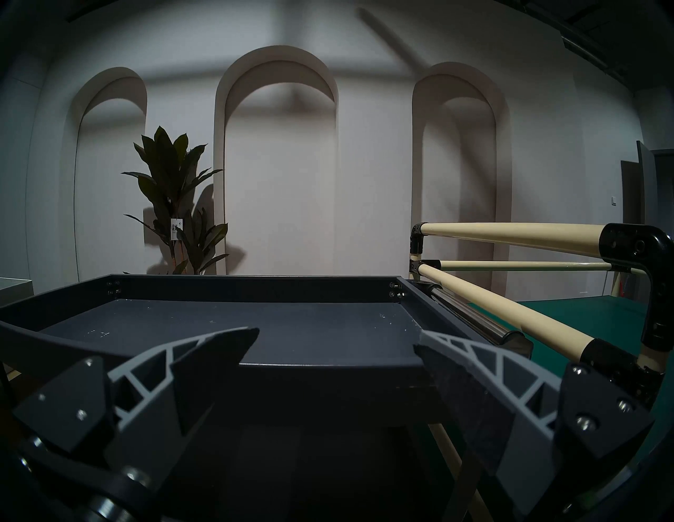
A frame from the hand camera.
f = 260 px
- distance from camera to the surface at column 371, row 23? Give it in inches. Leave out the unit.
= 61.1
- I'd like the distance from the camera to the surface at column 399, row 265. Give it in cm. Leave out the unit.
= 178.7
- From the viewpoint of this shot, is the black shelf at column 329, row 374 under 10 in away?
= yes
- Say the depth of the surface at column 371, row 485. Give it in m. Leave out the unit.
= 0.347
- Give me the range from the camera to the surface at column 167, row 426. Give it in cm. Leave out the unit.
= 6.1
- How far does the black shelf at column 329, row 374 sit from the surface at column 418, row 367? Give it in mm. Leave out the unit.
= 69
